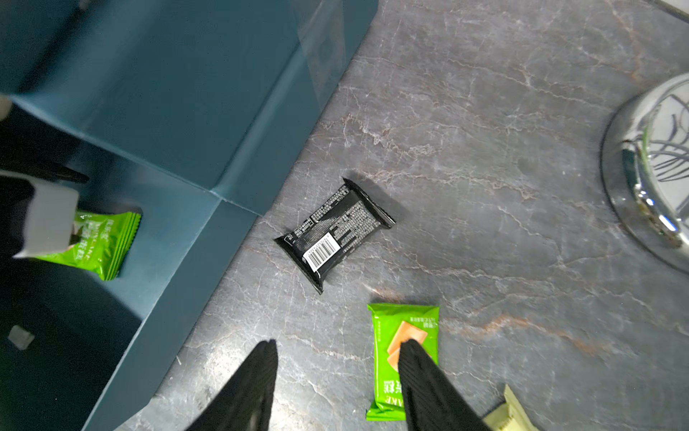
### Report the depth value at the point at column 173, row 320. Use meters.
0.166m.

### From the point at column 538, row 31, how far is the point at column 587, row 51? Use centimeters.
4.3cm.

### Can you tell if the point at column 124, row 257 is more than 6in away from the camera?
Yep.

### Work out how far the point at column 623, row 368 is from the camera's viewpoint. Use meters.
0.169m.

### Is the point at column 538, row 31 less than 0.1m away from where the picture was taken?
Nope.

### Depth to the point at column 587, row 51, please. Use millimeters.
207mm.

